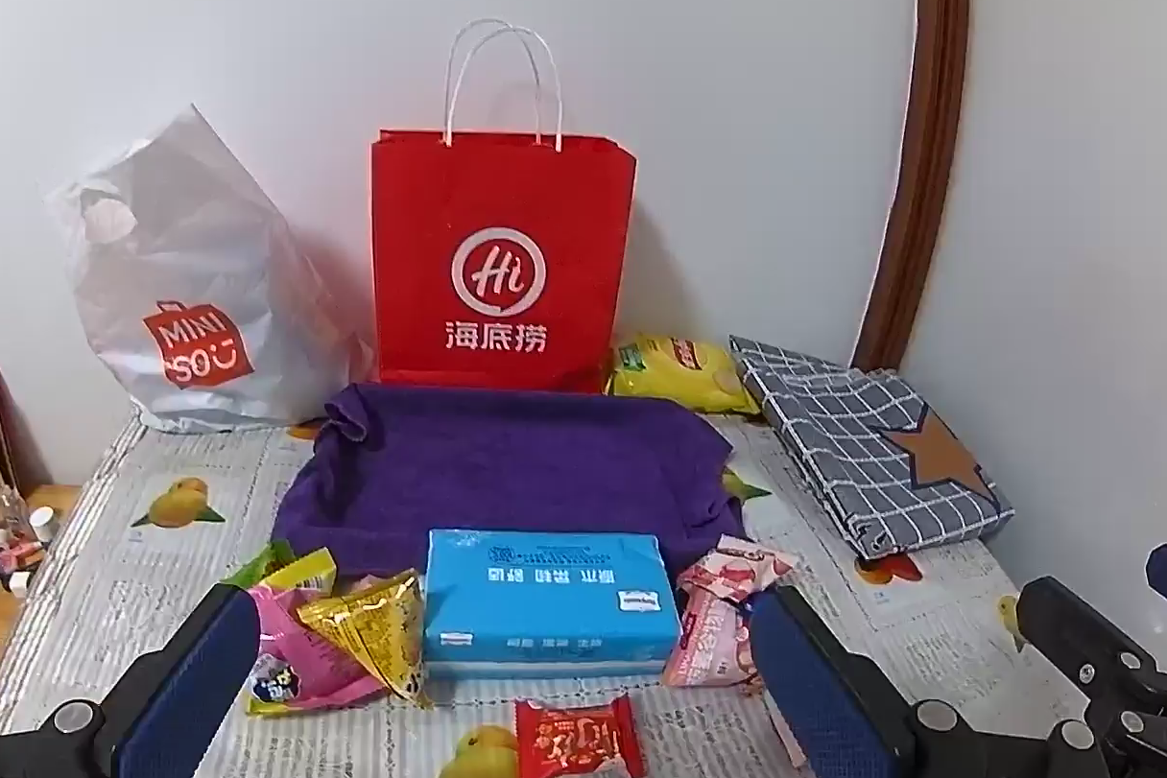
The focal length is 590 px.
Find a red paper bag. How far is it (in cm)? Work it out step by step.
Position in the image: (497, 233)
Endpoints: (371, 225), (626, 236)
Size in the image = sqrt((626 - 371)^2 + (236 - 225)^2) = 255 px
Actual size ≈ 22.4 cm
Distance from the camera = focal length * actual size / size in the image = 590 * 22.4 / 255 = 51.8 cm
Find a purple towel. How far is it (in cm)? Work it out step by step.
Position in the image: (401, 463)
Endpoints: (295, 480), (721, 480)
Size in the image = 721 - 295 = 426 px
Actual size ≈ 34.9 cm
Distance from the camera = focal length * actual size / size in the image = 590 * 34.9 / 426 = 48.3 cm
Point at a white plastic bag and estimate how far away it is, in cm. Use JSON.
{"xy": [204, 307], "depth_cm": 45.0}
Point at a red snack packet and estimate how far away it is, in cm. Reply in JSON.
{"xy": [556, 740], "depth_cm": 29.9}
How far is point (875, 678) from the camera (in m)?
0.07
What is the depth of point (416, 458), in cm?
53.1
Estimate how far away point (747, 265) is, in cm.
68.1
